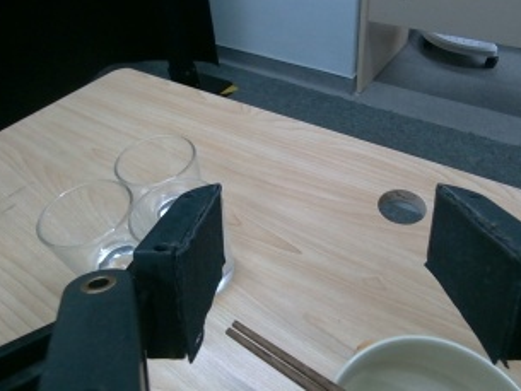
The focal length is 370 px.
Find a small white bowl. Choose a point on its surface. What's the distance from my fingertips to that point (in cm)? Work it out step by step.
Where the fingertips would meet: pixel (323, 207), depth ≈ 11.2 cm
Small white bowl: pixel (407, 361), depth ≈ 22.9 cm
Forward = object depth − fingertip depth = 22.9 − 11.2 = 11.7 cm
Right of the fingertips ≈ 6.1 cm
Down from the fingertips ≈ 10.2 cm
Distance = √(forward² + right² + down²) = √(11.7² + 6.1² + 10.2²) = 16.7 cm
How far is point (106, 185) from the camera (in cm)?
32.0
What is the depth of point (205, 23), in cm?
150.6
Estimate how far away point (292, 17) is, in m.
1.591
